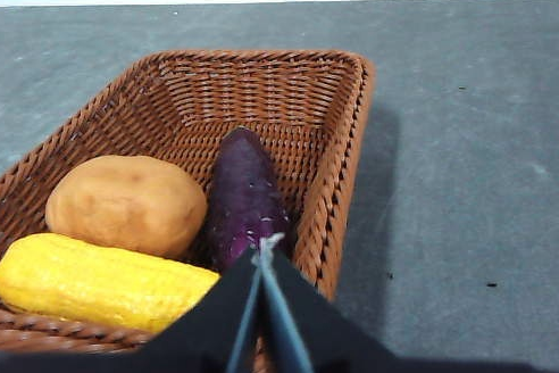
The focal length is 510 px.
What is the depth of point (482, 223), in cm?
31.6
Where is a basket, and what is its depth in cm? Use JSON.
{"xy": [169, 108], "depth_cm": 42.6}
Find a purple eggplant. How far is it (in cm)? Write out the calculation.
Position in the image: (248, 213)
Endpoints: (209, 203), (276, 188)
Size in the image = √((276 − 209)² + (203 − 188)²) = 69 px
True size ≈ 3.8 cm
Distance = focal length × true size ÷ size in the image = 510 × 3.8 ÷ 69 = 28.1 cm
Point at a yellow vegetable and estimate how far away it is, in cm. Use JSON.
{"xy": [50, 273], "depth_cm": 23.5}
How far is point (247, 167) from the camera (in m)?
0.30
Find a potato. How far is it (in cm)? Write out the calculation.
Position in the image: (139, 204)
Endpoints: (54, 188), (204, 215)
Size in the image = √((204 − 54)² + (215 − 188)²) = 152 px
True size ≈ 8.2 cm
Distance = focal length × true size ÷ size in the image = 510 × 8.2 ÷ 152 = 27.5 cm
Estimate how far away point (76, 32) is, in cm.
70.1
